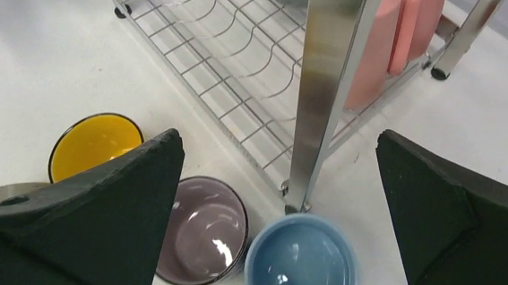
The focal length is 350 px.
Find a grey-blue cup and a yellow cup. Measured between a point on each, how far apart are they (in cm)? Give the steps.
Grey-blue cup: at (301, 266), depth ≈ 30.7 cm
Yellow cup: at (101, 136), depth ≈ 36.3 cm
Offset across the image ≈ 23.3 cm
Depth offset = 36.3 - 30.7 = 5.6 cm
Distance = sqrt(offset across the image^2 + depth offset^2) = sqrt(23.3^2 + 5.6^2) = 24.0 cm
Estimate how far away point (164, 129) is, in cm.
42.8
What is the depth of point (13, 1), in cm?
53.8
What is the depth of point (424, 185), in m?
0.101
